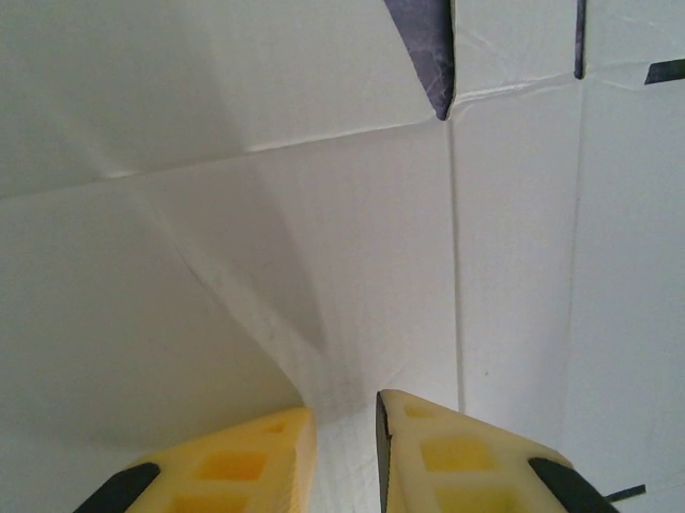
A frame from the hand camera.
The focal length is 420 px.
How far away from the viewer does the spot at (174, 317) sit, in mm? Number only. 76
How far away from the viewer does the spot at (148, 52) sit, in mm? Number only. 64
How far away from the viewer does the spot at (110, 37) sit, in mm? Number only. 62
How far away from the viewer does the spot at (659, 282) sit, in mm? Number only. 131
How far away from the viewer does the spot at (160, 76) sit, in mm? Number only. 65
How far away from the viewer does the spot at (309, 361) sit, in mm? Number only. 91
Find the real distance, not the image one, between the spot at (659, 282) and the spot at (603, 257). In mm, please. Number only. 30
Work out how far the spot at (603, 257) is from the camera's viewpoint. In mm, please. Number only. 119
